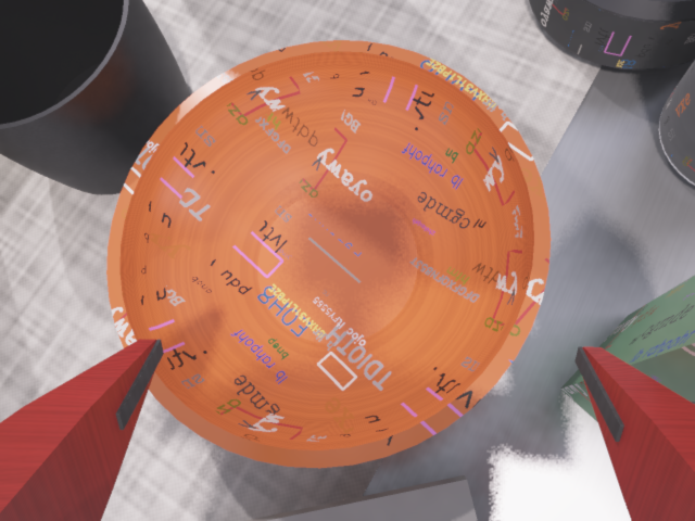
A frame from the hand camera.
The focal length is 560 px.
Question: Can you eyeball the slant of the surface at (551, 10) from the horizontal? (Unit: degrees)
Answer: ~90 degrees

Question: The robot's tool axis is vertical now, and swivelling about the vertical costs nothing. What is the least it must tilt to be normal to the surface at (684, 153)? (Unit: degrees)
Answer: ~90 degrees

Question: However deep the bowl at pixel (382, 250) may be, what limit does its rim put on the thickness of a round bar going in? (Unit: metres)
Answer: ~0.130 meters

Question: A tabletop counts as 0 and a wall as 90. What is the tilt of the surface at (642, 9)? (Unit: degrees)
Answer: ~45 degrees

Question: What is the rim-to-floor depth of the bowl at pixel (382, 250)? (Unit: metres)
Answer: ~0.036 meters

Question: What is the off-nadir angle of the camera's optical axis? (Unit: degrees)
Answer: ~19 degrees

